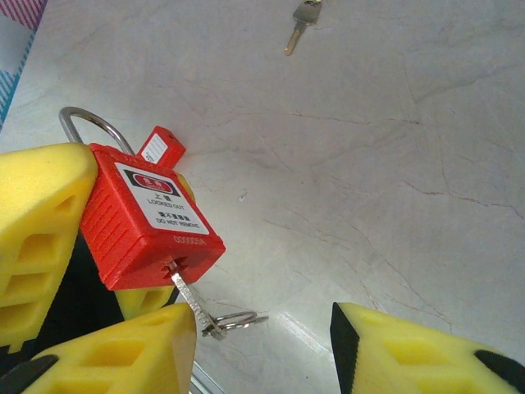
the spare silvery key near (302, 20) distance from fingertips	28.6 cm
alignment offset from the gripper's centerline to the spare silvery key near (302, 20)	3.7 cm right / 8.9 cm up
